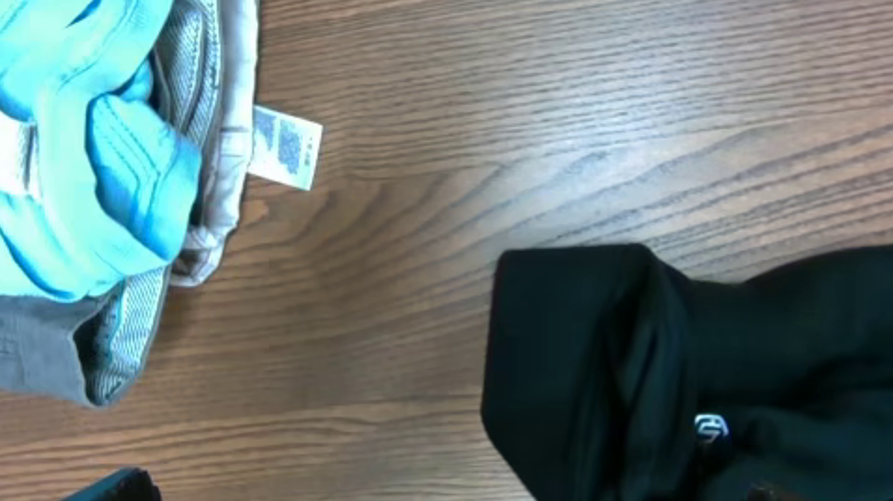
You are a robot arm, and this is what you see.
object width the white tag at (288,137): 3.4 cm
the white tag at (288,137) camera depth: 32.7 cm
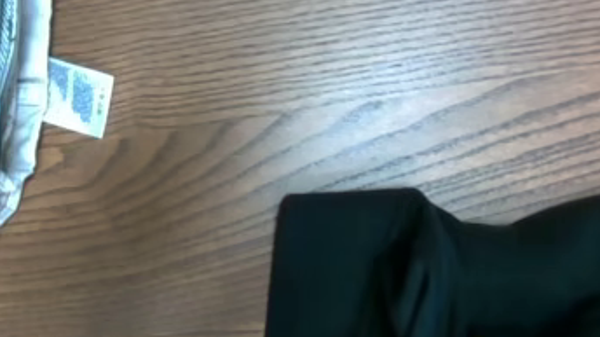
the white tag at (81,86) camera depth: 32.3 cm
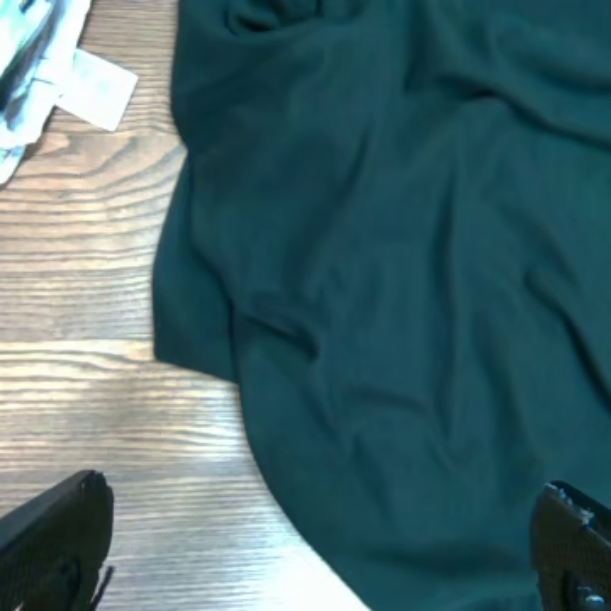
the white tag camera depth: 32.5 cm
